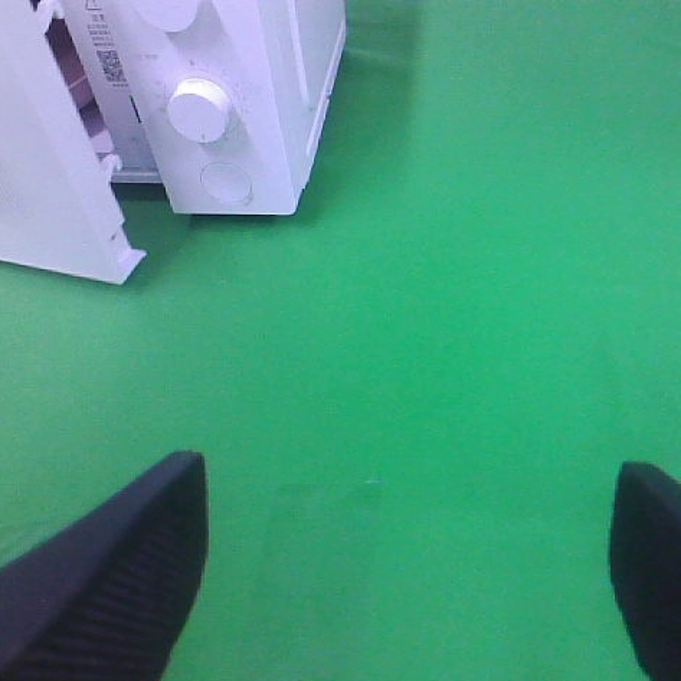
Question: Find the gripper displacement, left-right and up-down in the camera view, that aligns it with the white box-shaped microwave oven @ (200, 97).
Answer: Left: 123 mm, then up: 42 mm.

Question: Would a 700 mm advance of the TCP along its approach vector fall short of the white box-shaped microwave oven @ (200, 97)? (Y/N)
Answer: N.

